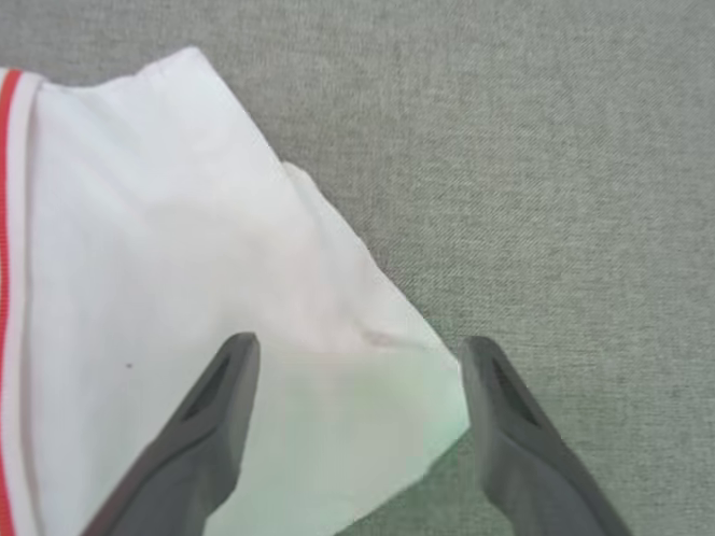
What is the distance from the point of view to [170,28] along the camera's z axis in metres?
0.16

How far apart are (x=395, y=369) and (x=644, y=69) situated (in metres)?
0.14

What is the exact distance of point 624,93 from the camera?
0.601 ft

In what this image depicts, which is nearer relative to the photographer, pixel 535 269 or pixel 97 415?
pixel 97 415

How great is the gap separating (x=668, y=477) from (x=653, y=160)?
100mm

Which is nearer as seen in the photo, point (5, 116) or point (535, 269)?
point (5, 116)

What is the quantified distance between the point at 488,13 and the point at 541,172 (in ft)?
0.19

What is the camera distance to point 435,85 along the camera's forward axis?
0.17 m

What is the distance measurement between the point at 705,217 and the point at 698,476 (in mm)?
83

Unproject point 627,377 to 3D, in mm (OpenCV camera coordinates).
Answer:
(80, 32, 155)

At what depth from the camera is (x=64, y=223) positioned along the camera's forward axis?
0.13m

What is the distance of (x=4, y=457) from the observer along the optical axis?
4.53 inches

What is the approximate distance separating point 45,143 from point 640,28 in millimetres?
197

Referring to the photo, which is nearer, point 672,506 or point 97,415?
point 97,415

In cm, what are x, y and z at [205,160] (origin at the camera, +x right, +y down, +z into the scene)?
(-3.9, -2.7, 13.8)

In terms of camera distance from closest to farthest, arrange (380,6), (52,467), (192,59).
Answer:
1. (52,467)
2. (192,59)
3. (380,6)

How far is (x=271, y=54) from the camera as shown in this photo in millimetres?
165

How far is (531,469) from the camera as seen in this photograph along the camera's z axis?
3.00 inches

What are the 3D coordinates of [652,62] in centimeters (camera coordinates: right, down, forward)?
(10.3, -7.2, 18.9)

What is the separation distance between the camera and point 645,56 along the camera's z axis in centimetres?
19.0

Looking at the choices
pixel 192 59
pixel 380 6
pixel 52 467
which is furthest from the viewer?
pixel 380 6

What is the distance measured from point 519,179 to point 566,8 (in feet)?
0.23

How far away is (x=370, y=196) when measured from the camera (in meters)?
0.16
